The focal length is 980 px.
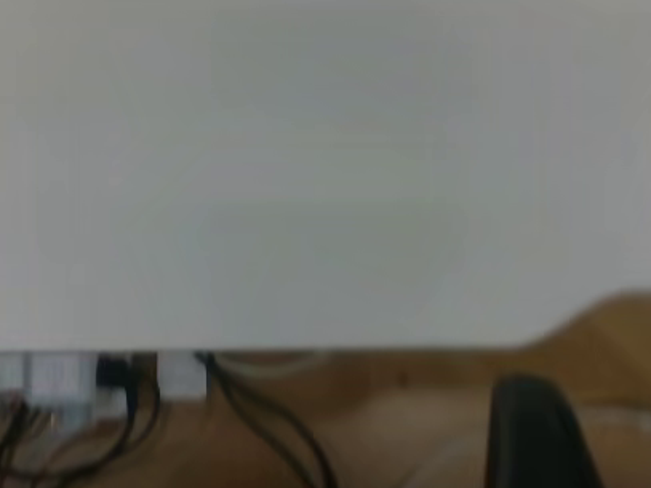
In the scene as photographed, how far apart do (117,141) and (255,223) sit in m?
0.075

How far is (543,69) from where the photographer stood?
18.14 inches

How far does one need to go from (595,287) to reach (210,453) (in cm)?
76.8

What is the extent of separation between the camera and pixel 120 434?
1138 mm

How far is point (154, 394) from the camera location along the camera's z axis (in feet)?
3.760

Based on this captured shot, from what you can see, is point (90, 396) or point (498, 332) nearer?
point (498, 332)

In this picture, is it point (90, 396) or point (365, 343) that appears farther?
point (90, 396)

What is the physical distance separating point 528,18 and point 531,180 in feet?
0.258

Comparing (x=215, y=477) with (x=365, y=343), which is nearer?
(x=365, y=343)

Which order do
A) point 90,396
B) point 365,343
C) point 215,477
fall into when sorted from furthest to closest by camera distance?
point 215,477 > point 90,396 > point 365,343

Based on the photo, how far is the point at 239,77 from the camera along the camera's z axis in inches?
18.16

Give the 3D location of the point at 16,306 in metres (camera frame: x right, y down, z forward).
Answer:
(-0.139, 0.028, 0.445)

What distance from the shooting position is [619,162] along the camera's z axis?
0.453m

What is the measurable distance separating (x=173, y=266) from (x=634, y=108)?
0.226 meters

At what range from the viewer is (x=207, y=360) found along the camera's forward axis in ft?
3.779

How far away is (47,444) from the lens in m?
1.138

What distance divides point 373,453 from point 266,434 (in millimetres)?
125

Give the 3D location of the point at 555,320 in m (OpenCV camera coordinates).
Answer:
(0.104, 0.035, 0.443)

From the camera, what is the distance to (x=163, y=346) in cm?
44.1

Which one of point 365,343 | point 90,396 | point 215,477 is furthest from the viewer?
point 215,477

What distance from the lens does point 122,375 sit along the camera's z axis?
1124 mm

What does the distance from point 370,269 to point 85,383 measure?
67.4cm

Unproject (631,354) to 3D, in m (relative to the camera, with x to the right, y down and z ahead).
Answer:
(0.347, 0.125, 1.123)
